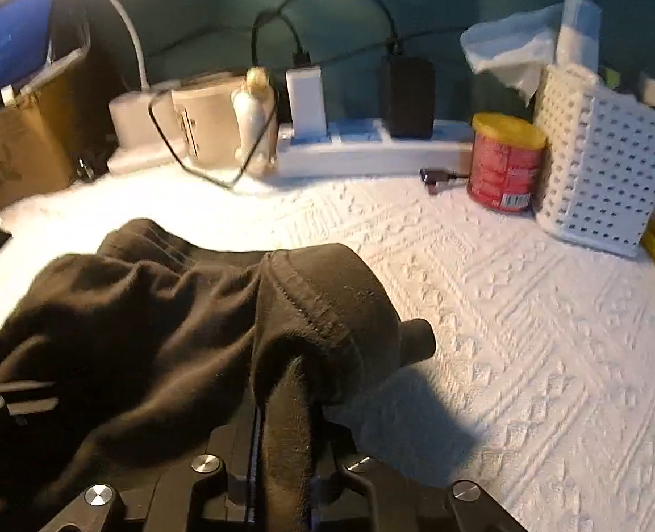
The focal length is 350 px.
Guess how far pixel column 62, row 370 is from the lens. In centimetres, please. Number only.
10.0
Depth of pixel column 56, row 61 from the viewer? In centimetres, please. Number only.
23.2
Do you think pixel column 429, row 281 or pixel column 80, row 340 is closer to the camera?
pixel column 80, row 340
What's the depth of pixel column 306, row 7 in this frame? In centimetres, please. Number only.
23.8
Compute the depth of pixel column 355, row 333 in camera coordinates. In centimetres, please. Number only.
9.0
